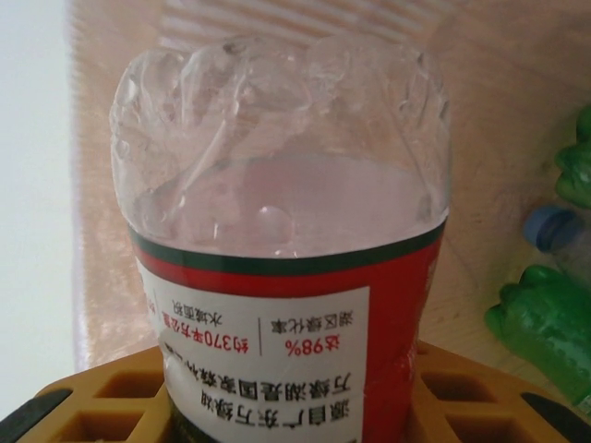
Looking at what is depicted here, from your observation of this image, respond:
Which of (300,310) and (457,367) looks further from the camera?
(457,367)

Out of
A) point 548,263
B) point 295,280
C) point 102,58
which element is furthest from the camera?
point 548,263

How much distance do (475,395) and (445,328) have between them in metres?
0.21

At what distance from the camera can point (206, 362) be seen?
0.05m

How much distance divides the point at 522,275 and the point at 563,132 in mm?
100

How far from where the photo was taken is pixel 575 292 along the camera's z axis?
23.0 cm

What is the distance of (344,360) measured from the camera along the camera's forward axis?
0.05 meters

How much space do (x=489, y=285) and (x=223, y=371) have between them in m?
0.27

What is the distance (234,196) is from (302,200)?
0.037 feet

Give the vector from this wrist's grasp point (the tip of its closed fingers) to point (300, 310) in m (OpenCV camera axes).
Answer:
(0.000, -0.021, -0.043)

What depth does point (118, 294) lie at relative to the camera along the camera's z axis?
141 mm

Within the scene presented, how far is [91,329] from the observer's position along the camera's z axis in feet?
0.47

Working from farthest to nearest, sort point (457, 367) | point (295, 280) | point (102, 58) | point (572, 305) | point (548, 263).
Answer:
1. point (548, 263)
2. point (572, 305)
3. point (102, 58)
4. point (457, 367)
5. point (295, 280)

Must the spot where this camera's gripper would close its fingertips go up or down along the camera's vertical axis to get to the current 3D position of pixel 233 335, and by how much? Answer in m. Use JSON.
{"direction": "up", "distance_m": 0.018}

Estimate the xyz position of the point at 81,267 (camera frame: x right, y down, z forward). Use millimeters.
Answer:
(-80, 18, 137)

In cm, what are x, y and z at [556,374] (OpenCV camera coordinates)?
(16.0, 9.4, 22.0)

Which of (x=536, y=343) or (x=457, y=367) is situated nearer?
(x=457, y=367)

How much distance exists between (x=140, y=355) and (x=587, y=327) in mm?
250

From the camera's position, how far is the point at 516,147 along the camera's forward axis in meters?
0.22

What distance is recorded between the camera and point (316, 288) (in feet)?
0.17

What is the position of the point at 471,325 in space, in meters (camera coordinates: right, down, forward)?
(0.132, 0.079, 0.268)

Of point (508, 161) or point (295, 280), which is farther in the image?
point (508, 161)

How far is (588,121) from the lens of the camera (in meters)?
0.20

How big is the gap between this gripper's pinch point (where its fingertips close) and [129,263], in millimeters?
79

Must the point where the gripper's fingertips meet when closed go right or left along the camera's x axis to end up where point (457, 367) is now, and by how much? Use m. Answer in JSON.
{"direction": "right", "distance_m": 0.032}

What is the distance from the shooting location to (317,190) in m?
0.06

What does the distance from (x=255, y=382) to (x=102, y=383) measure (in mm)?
35
